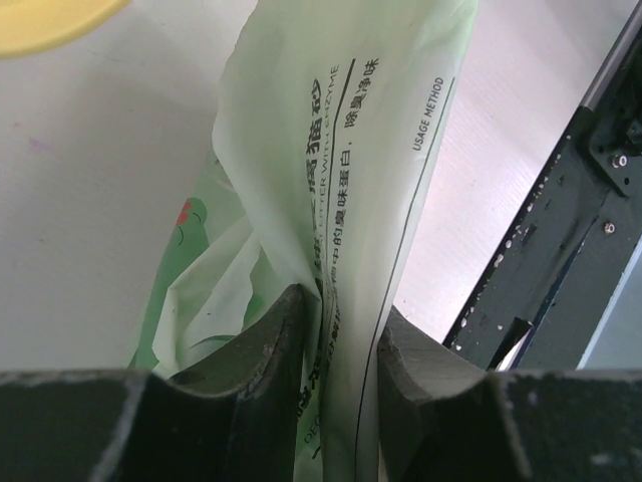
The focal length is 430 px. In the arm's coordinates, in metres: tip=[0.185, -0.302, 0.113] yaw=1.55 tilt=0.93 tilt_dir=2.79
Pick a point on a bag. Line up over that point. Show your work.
Bag: pixel (340, 77)
Where the gripper would land: (262, 270)
Gap right in the picture ≈ -0.009 m, after correcting for the viewing angle (in raw pixels, the point is right of the landing spot)
Gap up in the picture ≈ 0.064 m
Picture right, in the arm's axes = (cos(yaw), sin(yaw)) = (cos(1.55), sin(1.55)) = (0.021, 1.000)
Picture up, in the arm's axes = (-sin(yaw), cos(yaw)) = (-1.000, 0.021)
Move = gap right · picture right + gap up · picture up = -0.009 · (0.021, 1.000) + 0.064 · (-1.000, 0.021) = (-0.064, -0.008) m
New position = tip + move = (0.185, -0.302) + (-0.064, -0.008) = (0.121, -0.310) m
Length of the move = √((-0.064)² + (-0.008)²) = 0.064 m
Lined up before the move (within 0.02 m)? 0.064 ≥ 0.02, so no
